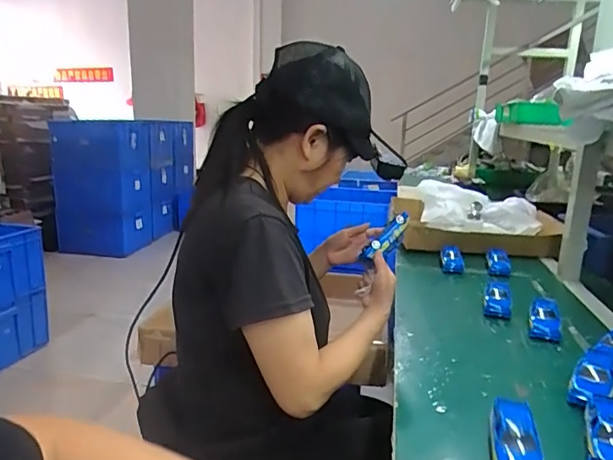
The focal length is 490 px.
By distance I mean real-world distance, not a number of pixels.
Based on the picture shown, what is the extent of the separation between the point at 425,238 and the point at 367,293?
1.885 ft

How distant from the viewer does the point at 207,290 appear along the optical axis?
2.379 feet

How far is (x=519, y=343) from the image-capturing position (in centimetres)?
87.6

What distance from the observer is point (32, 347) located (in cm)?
254.7

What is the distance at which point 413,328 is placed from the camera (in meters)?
0.923

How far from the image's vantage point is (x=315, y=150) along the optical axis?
2.586 feet

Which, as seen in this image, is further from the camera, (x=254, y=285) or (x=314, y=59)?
(x=314, y=59)

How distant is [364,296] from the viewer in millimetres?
896

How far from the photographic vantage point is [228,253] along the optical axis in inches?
27.03

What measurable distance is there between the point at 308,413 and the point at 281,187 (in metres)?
0.364

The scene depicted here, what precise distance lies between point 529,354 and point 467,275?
470 mm

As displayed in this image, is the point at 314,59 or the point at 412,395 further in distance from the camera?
the point at 314,59

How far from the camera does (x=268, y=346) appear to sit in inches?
26.71

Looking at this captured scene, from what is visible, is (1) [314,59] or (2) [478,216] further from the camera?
(2) [478,216]

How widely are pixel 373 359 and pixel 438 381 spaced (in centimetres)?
45.8

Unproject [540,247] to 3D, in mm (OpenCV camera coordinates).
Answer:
(660, 49, 1373)

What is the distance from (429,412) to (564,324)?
1.289 ft

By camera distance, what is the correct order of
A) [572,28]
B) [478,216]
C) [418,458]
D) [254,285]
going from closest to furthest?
[418,458] → [254,285] → [478,216] → [572,28]

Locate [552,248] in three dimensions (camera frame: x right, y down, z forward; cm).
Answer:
(69.6, 5.1, 137.7)

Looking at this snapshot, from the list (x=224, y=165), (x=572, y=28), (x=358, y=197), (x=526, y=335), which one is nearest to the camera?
(x=224, y=165)

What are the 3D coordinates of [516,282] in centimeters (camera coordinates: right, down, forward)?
(51.7, 13.0, 120.1)

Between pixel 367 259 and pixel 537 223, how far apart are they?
916mm

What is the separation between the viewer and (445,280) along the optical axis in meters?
1.267
